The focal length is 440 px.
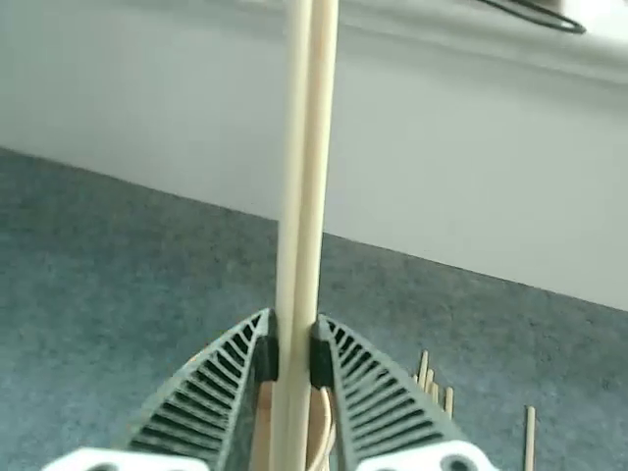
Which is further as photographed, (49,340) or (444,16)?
(49,340)

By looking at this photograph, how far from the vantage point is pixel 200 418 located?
0.085 metres

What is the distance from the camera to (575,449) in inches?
14.56

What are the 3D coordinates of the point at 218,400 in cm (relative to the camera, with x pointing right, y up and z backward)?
(-2.2, -3.4, -9.2)

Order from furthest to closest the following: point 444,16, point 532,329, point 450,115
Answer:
point 532,329
point 450,115
point 444,16

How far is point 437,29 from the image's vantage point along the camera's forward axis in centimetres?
32.4

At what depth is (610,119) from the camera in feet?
1.143

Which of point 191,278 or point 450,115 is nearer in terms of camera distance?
point 450,115

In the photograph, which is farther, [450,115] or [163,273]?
[163,273]

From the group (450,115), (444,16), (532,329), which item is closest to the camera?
(444,16)

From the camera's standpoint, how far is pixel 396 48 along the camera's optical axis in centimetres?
35.2

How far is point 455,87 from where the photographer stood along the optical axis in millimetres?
363

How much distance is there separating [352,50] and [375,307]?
0.795 feet

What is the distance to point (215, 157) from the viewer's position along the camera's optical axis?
48.9cm

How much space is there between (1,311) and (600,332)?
58.5 cm

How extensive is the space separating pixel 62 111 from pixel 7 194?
0.119 m

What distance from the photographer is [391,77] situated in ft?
1.215

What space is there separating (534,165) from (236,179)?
305mm

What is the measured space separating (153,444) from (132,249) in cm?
43.4

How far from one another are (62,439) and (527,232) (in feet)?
1.491

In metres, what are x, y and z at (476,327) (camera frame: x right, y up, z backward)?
(0.151, -0.091, -0.442)

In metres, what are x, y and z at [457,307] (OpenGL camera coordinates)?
(0.137, -0.074, -0.456)

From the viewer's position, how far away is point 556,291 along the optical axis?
48.8 centimetres
